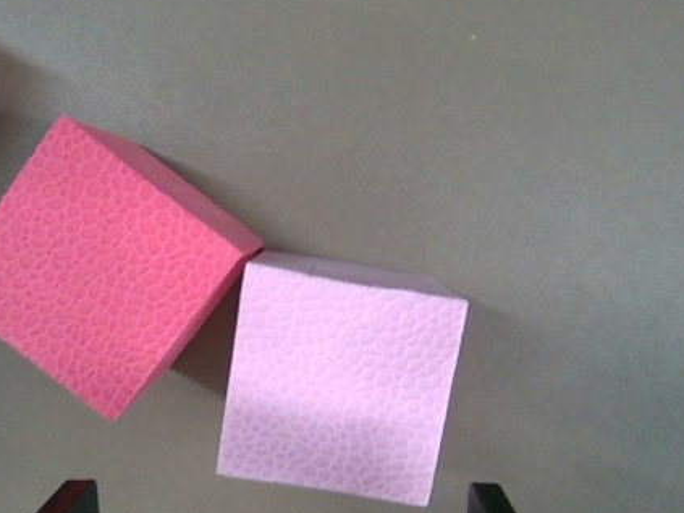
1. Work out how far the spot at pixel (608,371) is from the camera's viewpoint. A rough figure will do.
9 in
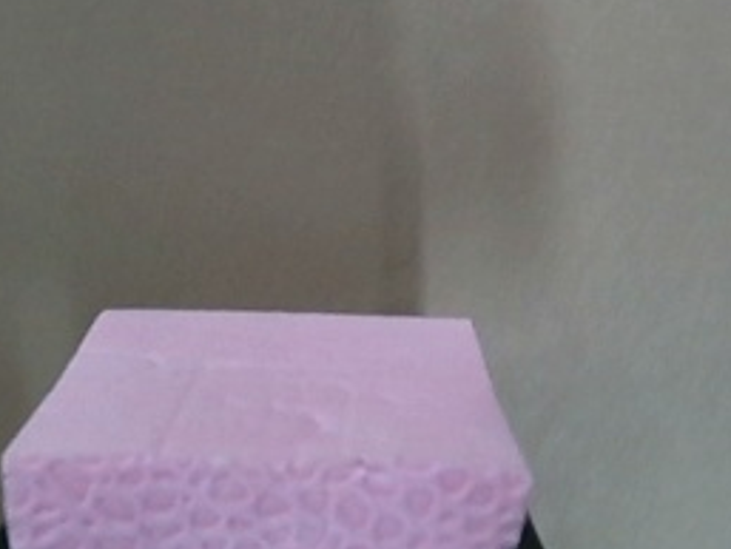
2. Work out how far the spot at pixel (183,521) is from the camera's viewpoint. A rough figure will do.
5 in
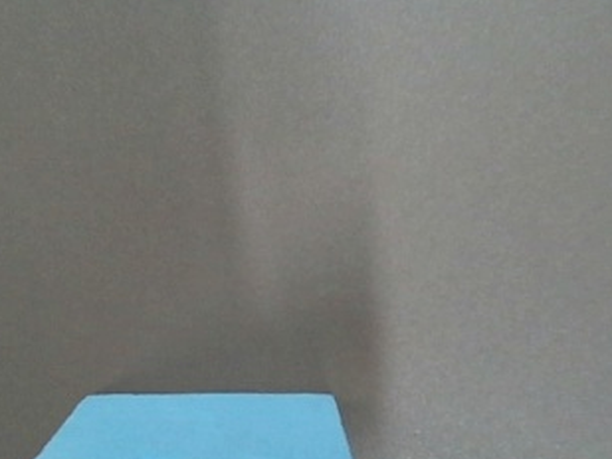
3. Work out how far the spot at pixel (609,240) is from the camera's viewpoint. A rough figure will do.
7 in
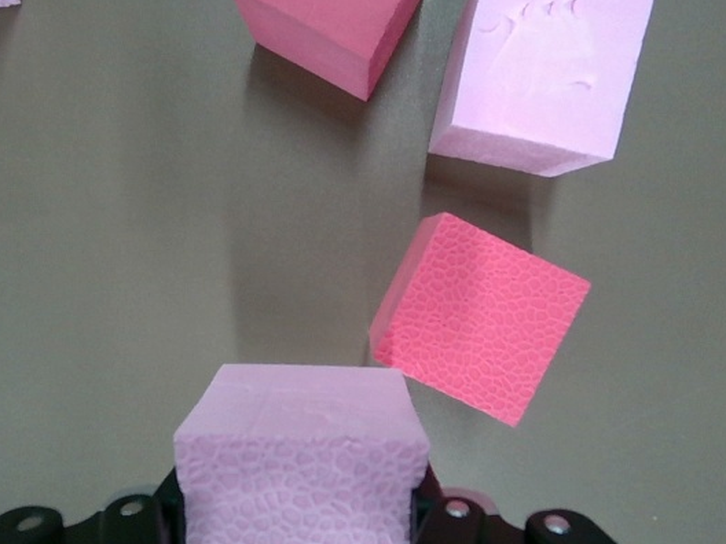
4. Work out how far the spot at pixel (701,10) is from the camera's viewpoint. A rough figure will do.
10 in
